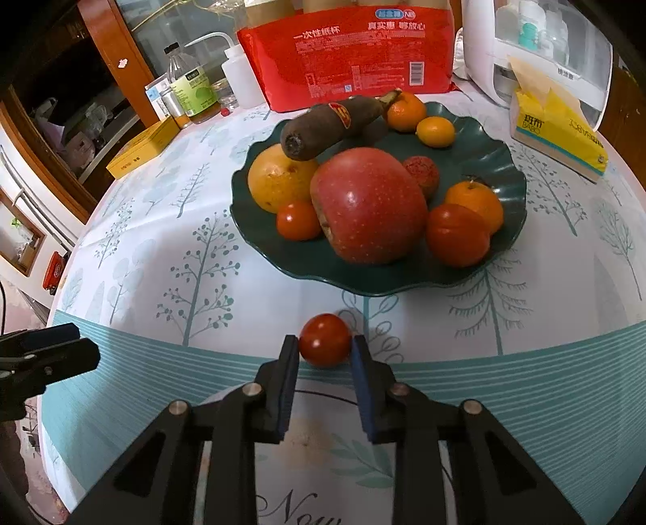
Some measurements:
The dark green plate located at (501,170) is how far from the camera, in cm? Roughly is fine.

15 cm

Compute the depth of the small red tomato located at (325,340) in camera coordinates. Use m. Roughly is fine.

0.11 m

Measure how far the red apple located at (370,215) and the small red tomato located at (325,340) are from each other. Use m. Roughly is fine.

0.06 m

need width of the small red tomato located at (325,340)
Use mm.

25 mm

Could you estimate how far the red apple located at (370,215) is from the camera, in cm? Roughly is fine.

10 cm

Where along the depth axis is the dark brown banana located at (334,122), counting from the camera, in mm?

139 mm

